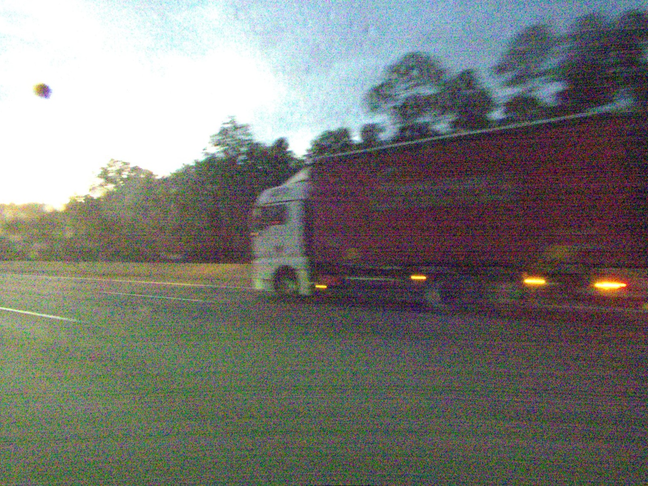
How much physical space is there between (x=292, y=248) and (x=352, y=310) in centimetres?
302

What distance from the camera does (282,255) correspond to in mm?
12157

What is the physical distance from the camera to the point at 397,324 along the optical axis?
26.3ft

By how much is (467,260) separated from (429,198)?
1646mm

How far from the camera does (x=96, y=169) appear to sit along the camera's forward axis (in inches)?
2483

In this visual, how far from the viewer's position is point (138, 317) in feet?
30.1

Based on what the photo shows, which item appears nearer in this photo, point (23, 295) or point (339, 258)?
point (339, 258)

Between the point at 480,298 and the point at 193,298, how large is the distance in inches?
333

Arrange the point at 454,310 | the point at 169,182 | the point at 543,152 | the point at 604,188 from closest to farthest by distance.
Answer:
the point at 604,188 → the point at 543,152 → the point at 454,310 → the point at 169,182

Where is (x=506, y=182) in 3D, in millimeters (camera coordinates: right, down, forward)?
(3891, -1239, 8325)

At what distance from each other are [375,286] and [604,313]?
5.39 meters

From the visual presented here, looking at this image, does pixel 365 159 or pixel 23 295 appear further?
pixel 23 295

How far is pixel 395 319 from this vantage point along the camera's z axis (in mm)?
8488

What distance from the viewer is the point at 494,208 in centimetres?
848

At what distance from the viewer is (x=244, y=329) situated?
7.70 metres

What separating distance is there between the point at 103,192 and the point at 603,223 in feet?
213

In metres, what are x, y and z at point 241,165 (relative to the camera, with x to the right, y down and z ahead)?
(-10.95, -9.88, 53.99)

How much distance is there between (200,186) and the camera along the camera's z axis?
62.8 m

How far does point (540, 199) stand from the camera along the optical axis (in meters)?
7.94

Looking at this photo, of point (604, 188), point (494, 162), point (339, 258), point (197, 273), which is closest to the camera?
point (604, 188)

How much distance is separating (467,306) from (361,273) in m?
3.22

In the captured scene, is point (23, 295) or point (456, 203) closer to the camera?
point (456, 203)

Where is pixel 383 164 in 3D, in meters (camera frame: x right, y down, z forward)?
(1.52, -1.91, 10.04)
